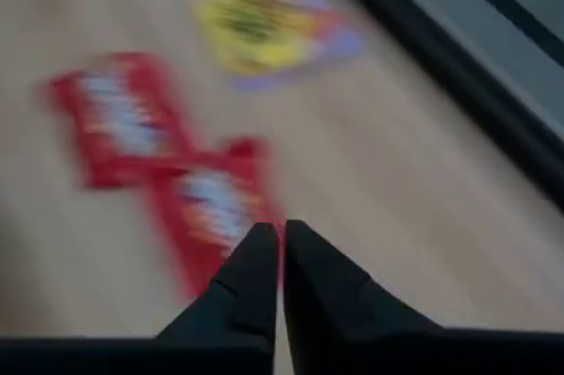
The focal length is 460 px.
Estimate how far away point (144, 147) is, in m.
0.246
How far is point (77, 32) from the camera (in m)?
0.284
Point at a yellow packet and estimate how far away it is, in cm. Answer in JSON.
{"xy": [261, 17], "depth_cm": 27.7}
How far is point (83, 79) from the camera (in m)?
0.260
